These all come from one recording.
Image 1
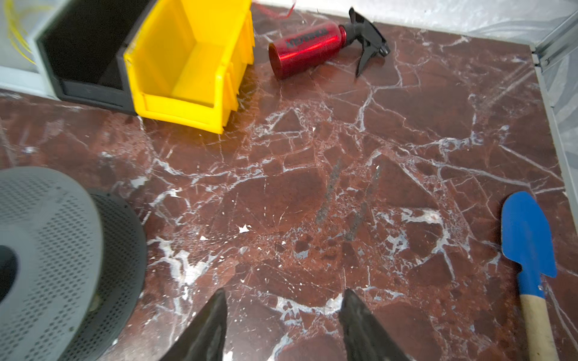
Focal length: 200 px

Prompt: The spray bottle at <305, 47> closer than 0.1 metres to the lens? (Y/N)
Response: N.

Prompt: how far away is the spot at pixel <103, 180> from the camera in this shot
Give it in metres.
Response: Roughly 0.275 metres.

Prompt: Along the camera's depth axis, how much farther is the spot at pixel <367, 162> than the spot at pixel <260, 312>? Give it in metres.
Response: Roughly 0.059 metres.

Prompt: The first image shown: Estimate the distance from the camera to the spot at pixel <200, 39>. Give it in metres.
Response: Roughly 0.341 metres.

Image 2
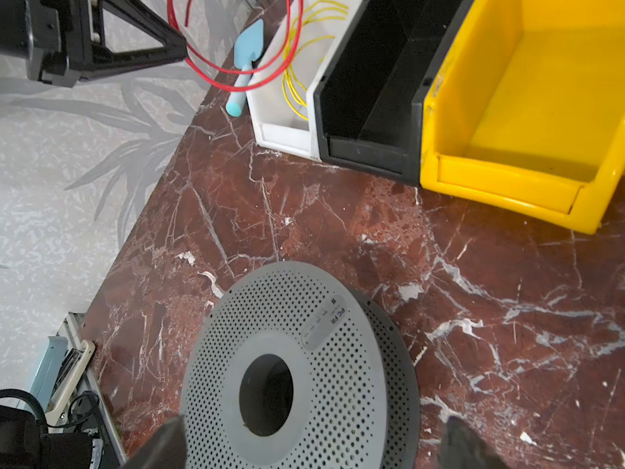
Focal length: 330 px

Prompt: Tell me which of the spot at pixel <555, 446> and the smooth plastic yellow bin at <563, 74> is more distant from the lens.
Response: The smooth plastic yellow bin at <563, 74>.

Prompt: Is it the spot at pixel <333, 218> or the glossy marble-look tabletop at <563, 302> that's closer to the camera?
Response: The glossy marble-look tabletop at <563, 302>.

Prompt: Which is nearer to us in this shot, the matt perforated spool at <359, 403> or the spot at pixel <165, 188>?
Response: The matt perforated spool at <359, 403>.

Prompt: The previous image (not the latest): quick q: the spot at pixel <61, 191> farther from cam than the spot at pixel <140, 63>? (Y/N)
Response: N.

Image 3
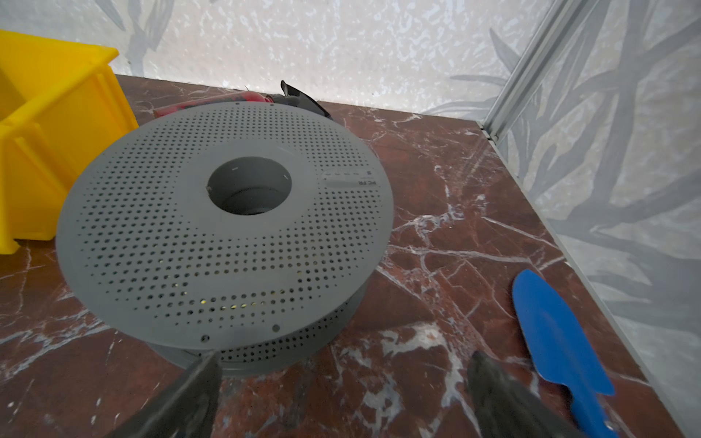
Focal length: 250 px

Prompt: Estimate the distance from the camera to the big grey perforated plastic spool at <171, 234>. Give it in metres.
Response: Roughly 0.141 metres.

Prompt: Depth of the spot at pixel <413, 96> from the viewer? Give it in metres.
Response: Roughly 0.431 metres.

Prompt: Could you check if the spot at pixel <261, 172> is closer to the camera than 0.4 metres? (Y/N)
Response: Y.

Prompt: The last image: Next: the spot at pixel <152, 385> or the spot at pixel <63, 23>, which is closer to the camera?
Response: The spot at pixel <152, 385>.

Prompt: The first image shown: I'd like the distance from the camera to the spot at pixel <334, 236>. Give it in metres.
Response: Roughly 0.251 metres.

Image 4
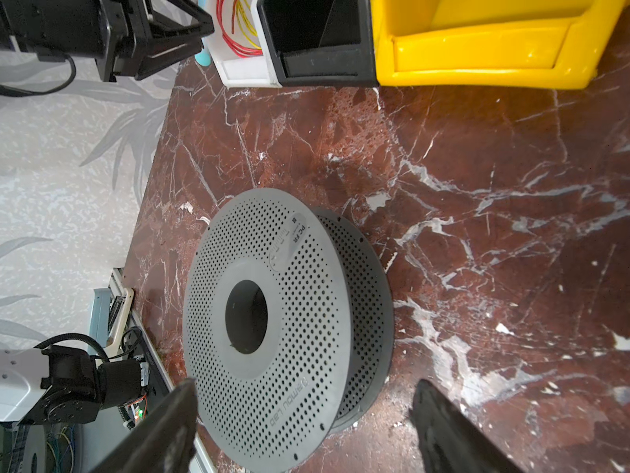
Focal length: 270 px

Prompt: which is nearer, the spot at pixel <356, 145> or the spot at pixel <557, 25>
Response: The spot at pixel <557, 25>.

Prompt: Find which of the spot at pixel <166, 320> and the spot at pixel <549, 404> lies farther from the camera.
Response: The spot at pixel <166, 320>.

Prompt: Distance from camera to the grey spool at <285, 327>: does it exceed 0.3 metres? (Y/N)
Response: N.

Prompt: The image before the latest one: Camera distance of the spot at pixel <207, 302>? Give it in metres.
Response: Roughly 0.122 metres.

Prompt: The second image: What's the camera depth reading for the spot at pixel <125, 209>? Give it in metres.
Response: Roughly 0.683 metres.

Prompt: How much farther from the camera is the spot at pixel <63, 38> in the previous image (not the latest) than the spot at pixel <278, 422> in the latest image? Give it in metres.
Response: 0.177 metres.

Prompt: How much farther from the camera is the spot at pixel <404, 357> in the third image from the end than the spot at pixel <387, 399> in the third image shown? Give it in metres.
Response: 0.101 metres.

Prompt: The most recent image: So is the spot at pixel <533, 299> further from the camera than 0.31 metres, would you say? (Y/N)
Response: N.

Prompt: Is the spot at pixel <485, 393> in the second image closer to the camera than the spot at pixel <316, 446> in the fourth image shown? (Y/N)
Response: N.

